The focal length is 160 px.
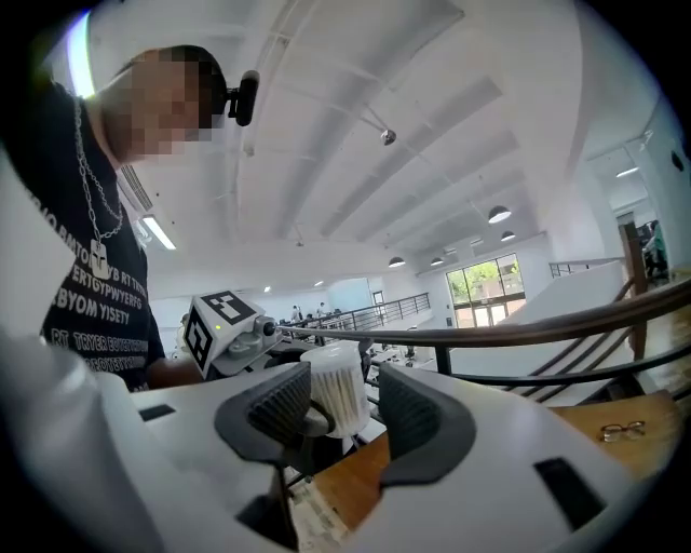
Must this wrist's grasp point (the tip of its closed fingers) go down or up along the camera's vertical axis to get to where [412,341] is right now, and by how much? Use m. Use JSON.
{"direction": "down", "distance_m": 0.246}

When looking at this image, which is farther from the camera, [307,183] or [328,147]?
[307,183]

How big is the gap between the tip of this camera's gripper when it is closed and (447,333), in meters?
0.71

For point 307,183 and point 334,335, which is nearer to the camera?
point 334,335

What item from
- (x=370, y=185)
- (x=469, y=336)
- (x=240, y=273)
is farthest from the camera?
(x=240, y=273)

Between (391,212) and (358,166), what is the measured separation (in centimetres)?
213.5

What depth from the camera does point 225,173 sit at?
1.97 metres

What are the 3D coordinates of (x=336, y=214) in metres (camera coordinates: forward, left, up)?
(4.494, 0.251, 1.957)

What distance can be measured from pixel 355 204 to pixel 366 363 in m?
4.03

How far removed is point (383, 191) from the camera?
3.66m

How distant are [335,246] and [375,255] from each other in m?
1.55

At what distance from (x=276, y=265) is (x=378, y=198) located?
3.42 m

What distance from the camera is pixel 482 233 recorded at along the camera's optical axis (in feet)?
16.72

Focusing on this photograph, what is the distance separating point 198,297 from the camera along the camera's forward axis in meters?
0.15

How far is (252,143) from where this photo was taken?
1.60 m

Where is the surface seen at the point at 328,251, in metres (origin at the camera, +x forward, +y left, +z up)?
(5.390, 0.545, 1.047)

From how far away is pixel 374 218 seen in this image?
4.89 meters

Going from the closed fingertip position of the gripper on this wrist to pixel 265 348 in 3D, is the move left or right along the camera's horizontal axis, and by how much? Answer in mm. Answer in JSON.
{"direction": "left", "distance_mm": 92}

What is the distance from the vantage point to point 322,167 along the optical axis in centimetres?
245.8

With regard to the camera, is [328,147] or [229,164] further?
[328,147]

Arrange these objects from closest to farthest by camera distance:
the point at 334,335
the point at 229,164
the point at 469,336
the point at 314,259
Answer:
the point at 469,336, the point at 334,335, the point at 229,164, the point at 314,259

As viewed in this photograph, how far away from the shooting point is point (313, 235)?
5189mm

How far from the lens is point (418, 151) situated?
2.41 metres

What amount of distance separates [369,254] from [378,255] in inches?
14.29

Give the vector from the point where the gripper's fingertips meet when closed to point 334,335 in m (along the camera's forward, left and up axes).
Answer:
(1.340, 0.092, -0.429)

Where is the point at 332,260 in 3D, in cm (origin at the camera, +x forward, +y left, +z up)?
(538.7, 43.4, 71.7)

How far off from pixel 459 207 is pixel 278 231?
554.2cm
